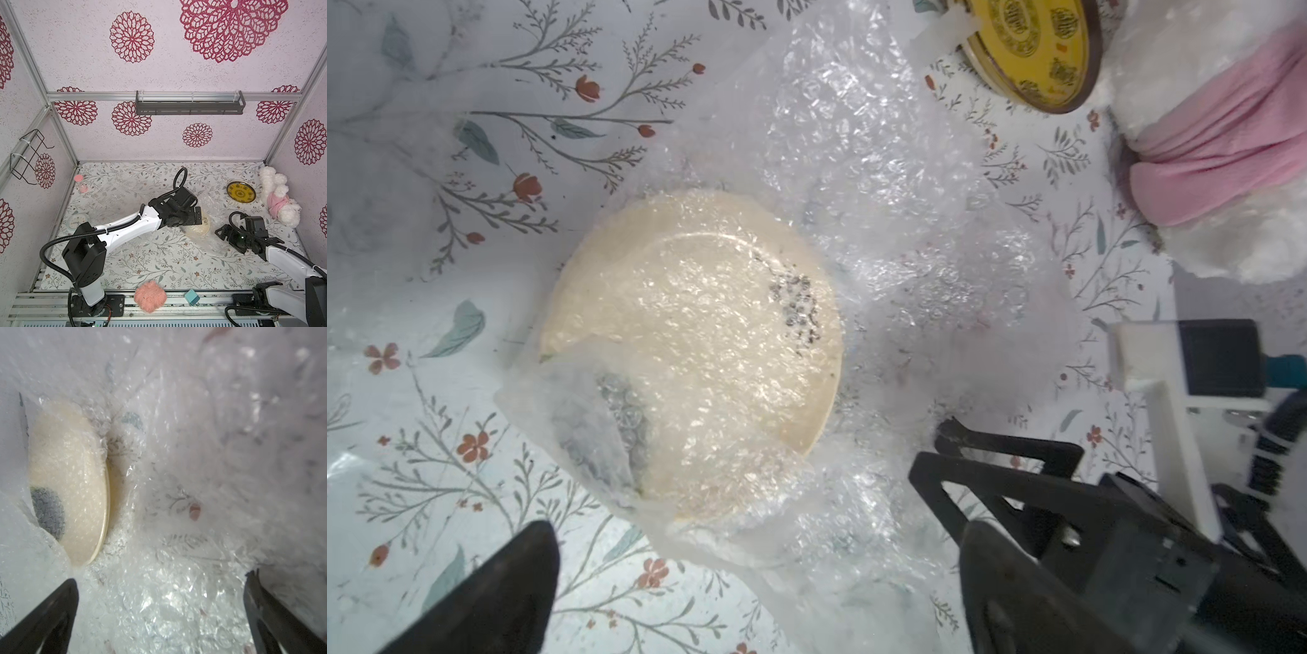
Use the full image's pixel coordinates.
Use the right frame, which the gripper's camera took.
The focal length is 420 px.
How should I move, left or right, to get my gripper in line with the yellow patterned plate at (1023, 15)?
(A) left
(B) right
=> B
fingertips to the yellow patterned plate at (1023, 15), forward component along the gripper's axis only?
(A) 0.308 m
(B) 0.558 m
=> A
